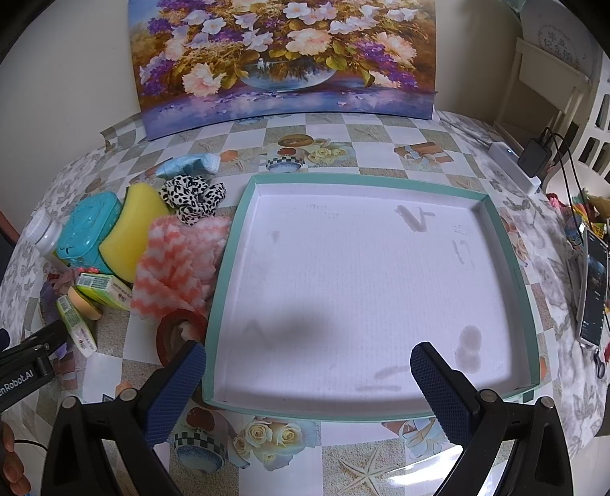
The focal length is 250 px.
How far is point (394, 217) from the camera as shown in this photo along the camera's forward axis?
257mm

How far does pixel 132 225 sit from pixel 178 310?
9.5 centimetres

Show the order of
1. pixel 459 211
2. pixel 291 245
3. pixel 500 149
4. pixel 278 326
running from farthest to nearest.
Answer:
pixel 500 149, pixel 459 211, pixel 291 245, pixel 278 326

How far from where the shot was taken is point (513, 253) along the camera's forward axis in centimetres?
19.7

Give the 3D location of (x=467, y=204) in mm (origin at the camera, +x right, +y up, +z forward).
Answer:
(203, 60, 260)

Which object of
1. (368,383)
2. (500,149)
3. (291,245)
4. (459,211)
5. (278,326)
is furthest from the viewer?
(500,149)

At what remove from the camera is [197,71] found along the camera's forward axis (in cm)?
34.1

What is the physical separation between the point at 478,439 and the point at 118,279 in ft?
0.915

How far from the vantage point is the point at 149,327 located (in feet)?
0.657

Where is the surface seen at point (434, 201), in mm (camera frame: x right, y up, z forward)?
(155, 59, 266)

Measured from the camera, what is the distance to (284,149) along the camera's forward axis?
0.340 m

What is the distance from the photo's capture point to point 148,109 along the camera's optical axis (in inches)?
14.70

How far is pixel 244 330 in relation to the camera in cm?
19.6

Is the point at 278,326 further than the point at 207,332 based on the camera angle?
Yes

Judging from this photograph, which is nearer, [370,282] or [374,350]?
[374,350]

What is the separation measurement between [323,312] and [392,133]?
1.054ft

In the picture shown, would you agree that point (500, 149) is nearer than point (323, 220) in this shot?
No

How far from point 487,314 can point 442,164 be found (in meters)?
0.233

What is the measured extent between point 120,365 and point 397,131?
49.9 cm

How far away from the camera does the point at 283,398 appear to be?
164 millimetres

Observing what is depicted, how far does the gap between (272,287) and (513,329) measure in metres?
0.251

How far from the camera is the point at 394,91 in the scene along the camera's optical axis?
0.374m

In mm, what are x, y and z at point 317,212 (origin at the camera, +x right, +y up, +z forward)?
(14, 38, 264)
